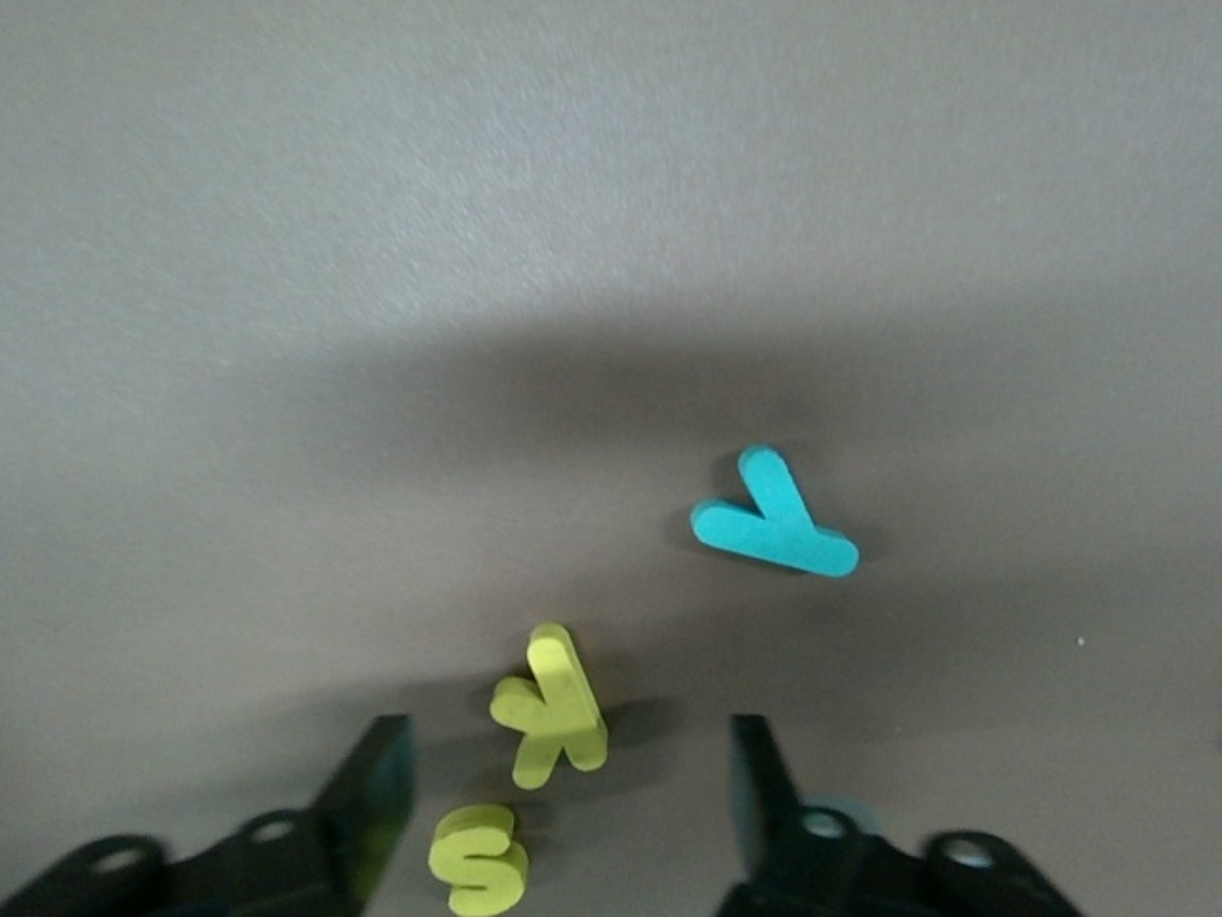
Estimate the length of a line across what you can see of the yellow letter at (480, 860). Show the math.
True span ≈ 2.0 cm
Edges: (436, 876), (521, 846)
Span in pixels = √((521 − 436)² + (876 − 846)²) = 90 px
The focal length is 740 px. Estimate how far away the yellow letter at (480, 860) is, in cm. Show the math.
Distance from the camera = focal length × true span / span in pixels = 740 × 2.0 / 90 = 16.4 cm
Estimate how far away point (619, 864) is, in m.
0.177
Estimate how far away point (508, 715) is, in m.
0.161
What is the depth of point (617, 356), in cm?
15.1
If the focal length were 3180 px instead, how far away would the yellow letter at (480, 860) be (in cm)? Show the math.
Distance from the camera = focal length × true span / span in pixels = 3180 × 2.0 / 90 = 70.7 cm
